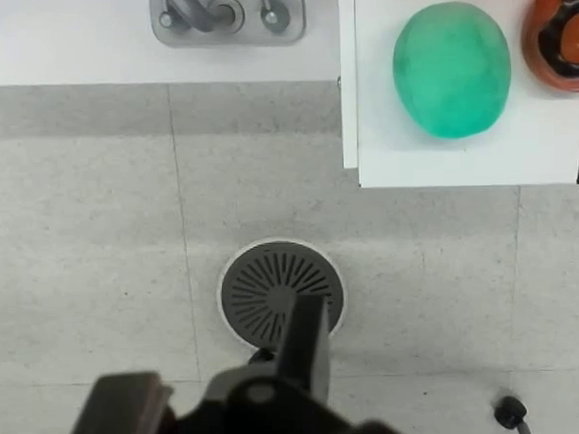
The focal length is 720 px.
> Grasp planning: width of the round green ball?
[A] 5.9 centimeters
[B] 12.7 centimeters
[A]
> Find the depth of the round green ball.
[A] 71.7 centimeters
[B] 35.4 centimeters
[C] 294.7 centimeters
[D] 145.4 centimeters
[B]
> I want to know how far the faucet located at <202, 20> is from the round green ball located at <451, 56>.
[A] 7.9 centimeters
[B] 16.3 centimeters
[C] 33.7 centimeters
[C]
